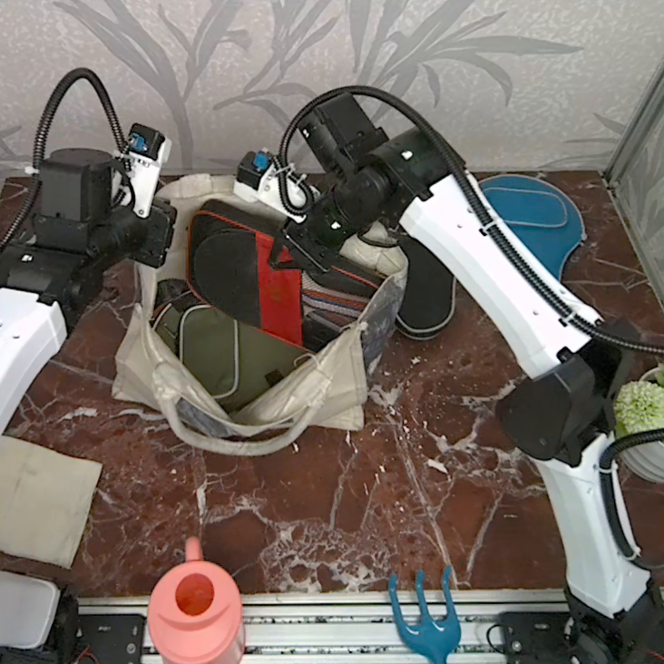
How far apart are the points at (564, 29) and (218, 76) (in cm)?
56.0
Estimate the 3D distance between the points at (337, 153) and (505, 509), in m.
0.53
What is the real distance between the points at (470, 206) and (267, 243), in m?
0.28
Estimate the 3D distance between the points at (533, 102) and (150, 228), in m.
0.78
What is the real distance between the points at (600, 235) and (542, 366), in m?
0.71
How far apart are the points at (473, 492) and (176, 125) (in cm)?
76.1
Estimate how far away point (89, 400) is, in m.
0.95
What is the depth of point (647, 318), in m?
1.04
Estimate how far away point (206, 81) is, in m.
1.12
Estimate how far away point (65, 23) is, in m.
1.04
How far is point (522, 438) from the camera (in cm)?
59.1
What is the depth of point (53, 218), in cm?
60.3
